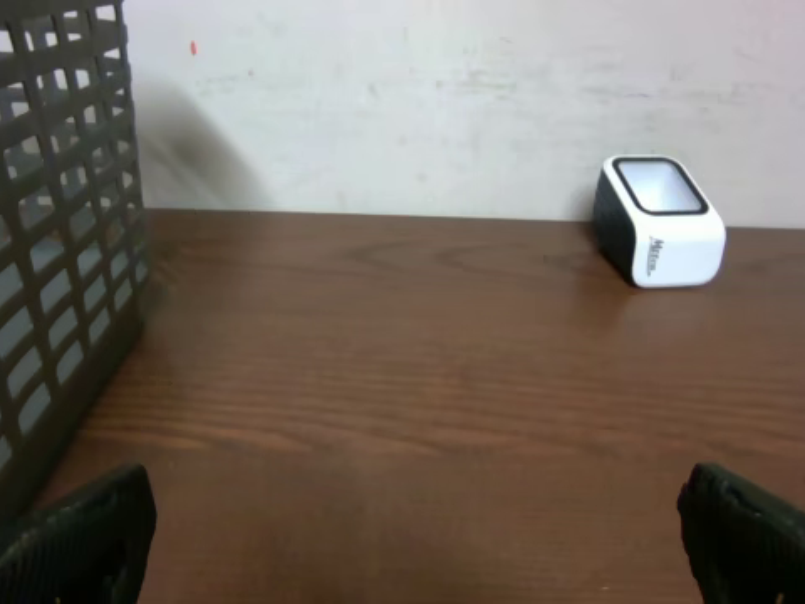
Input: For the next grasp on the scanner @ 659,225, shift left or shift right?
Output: Right, I think.
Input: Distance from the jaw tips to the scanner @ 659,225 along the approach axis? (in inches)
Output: 14.7 in or so.
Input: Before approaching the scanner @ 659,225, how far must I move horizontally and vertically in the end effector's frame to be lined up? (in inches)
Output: Move the gripper 8.2 in to the right and 2.8 in down.
